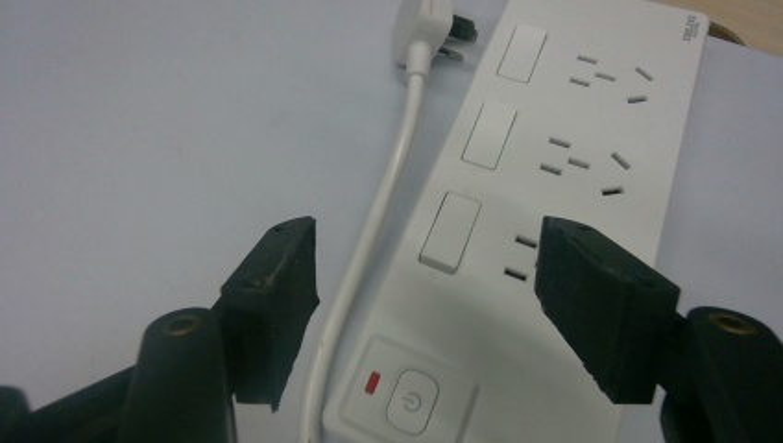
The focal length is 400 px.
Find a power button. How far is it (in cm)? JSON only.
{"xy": [414, 397], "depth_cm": 12.7}
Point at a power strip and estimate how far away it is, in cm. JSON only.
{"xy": [466, 373], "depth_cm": 12.9}
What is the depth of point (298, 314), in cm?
7.9
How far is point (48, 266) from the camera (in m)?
0.181
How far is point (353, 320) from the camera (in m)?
0.160
